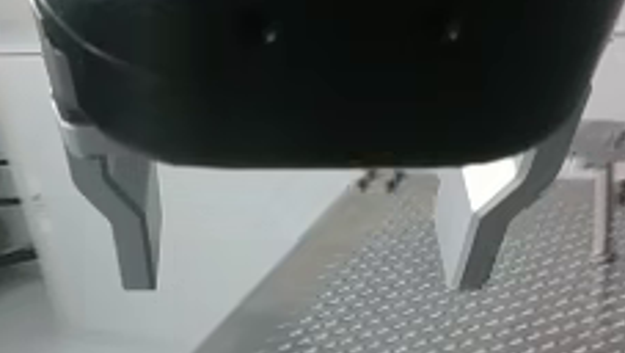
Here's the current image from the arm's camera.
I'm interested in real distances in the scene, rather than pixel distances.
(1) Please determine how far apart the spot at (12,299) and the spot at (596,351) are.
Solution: 6.3 ft
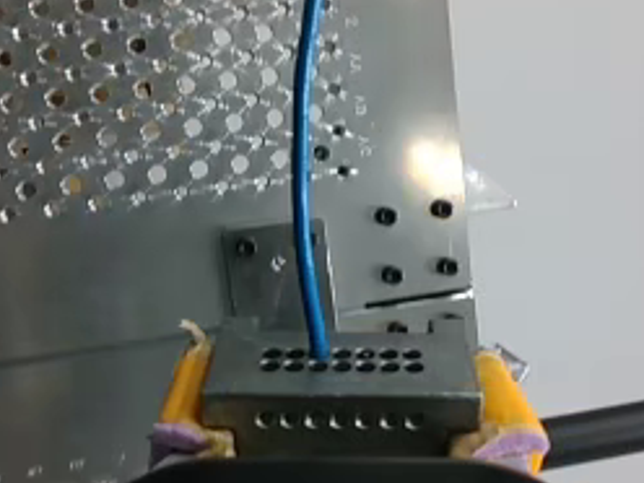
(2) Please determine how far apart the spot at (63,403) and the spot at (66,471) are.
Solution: 0.1 ft
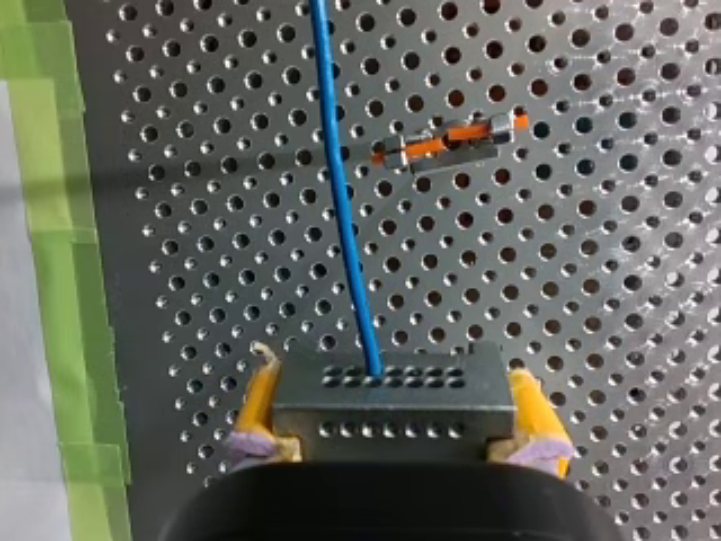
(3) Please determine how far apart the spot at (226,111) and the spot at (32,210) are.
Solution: 0.4 ft
